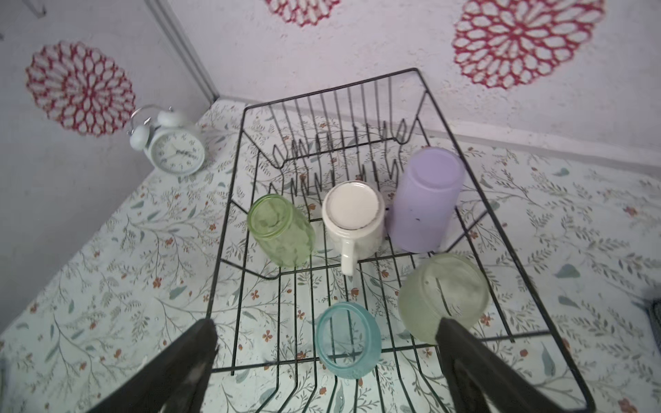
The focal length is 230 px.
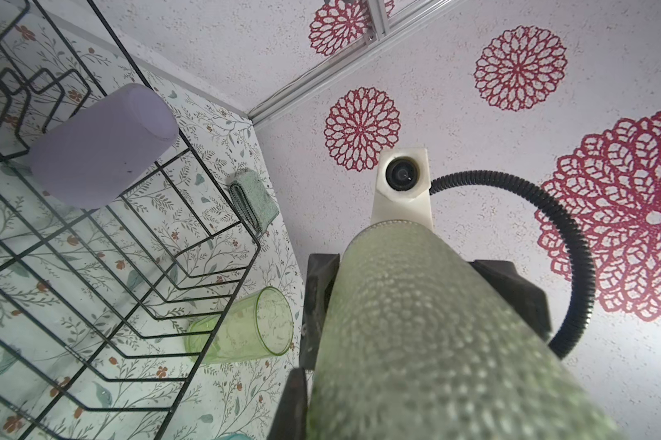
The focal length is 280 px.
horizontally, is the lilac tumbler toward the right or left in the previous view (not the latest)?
right
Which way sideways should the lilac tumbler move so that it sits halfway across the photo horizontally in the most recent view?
right
